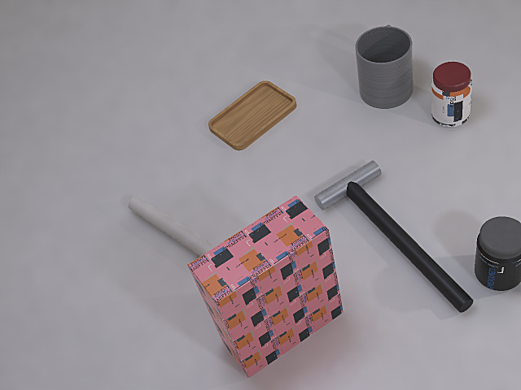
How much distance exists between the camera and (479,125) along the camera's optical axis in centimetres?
122.9

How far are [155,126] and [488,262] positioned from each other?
644 millimetres

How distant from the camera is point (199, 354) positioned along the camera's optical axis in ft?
3.478

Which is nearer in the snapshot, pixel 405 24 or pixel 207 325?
pixel 207 325

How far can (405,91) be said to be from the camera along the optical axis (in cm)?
127.0

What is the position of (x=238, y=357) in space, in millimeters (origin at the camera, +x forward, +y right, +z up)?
(991, -29, -213)

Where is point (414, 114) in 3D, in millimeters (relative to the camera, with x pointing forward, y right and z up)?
(1268, 258, 136)

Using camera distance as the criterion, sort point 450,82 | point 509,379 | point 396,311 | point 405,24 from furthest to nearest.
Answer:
point 405,24
point 450,82
point 396,311
point 509,379

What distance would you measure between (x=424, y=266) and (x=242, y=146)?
0.387m

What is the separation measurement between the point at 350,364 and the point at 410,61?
51.4cm

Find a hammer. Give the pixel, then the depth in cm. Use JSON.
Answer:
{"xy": [392, 231], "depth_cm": 110.2}

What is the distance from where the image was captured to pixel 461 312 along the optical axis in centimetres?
102.5

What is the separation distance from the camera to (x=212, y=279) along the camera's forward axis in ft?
2.911

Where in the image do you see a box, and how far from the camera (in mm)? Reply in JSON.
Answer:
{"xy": [270, 284], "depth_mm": 908}

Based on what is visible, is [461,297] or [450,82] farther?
[450,82]

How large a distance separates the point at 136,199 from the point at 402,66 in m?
0.481

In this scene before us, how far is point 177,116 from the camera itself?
1363mm

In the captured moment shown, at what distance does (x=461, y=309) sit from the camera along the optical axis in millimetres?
1022

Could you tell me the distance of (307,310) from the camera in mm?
999
